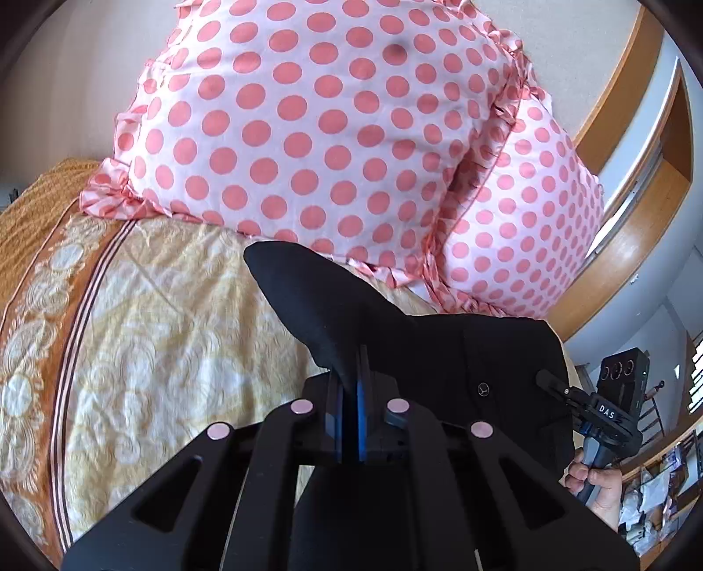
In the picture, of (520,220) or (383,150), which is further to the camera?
(520,220)

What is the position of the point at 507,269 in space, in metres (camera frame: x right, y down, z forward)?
(0.266, -0.032, 0.404)

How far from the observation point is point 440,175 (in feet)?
1.062

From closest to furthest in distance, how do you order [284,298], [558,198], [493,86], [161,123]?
[284,298] < [161,123] < [493,86] < [558,198]

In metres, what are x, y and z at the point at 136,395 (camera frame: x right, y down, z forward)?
(-0.151, 0.076, 0.135)

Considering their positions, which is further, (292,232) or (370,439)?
(292,232)

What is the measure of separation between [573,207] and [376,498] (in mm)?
529

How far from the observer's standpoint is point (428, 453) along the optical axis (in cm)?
5.8

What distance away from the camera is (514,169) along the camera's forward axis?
1.126 feet

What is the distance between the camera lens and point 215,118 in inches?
8.10

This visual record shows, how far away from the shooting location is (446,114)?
271 mm

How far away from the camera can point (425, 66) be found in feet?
0.746

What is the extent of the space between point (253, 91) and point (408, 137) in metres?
0.179

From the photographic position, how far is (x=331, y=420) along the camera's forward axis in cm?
7.7

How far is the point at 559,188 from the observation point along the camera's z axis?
32.6cm

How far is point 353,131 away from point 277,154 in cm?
8.4

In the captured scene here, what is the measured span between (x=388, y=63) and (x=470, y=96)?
124mm

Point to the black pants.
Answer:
(440,352)
